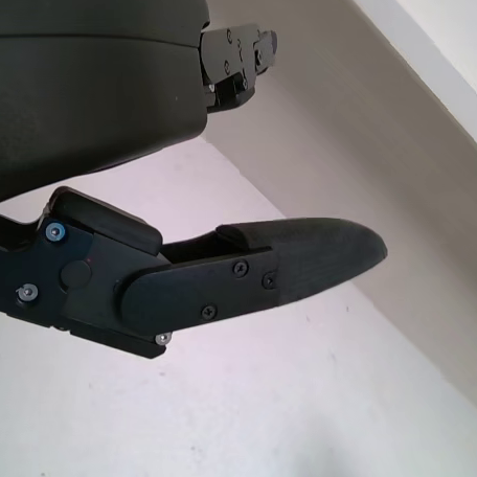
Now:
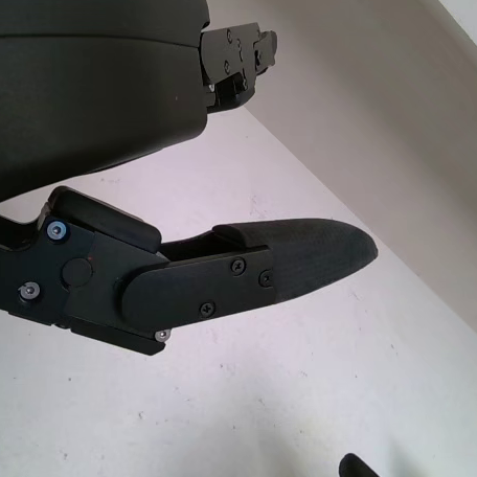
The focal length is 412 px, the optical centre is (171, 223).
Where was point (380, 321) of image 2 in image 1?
[362, 386]
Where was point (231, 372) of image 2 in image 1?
[206, 453]
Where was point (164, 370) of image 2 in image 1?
[139, 456]
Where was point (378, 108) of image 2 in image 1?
[364, 165]
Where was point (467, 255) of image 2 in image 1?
[454, 308]
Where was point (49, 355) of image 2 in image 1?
[24, 447]
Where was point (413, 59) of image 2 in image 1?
[397, 121]
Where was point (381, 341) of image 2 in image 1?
[362, 407]
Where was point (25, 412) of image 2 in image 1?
out of view
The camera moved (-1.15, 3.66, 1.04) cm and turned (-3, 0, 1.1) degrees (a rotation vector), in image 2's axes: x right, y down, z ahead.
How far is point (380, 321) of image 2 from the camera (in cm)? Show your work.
Same point in image 1: (362, 386)
Lens distortion: small
Corrected for the turn = (362, 386) rotated by (3, 0, -1.1) degrees = (361, 358)
Parallax in y = 358 − 321 = 37 px
Pixels from centre = 358 − 223 = 135 px
Depth = (focal length × move down − pixels from centre × move ahead) / parallax = (412 × 3.66 − 135 × 1.04) / 37 = (1507.92 − 140.4) / 37 = 1367.52 / 37 = 37.0 cm
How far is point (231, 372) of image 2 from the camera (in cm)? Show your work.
Same point in image 1: (206, 453)
Lens distortion: small
Corrected for the turn = (206, 453) rotated by (3, 0, -1.1) degrees = (209, 425)
Parallax in y = 425 − 372 = 53 px
Pixels from centre = 425 − 223 = 202 px
Depth = (focal length × move down − pixels from centre × move ahead) / parallax = (412 × 3.66 − 202 × 1.04) / 53 = (1507.92 − 210.08) / 53 = 1297.84 / 53 = 24.5 cm
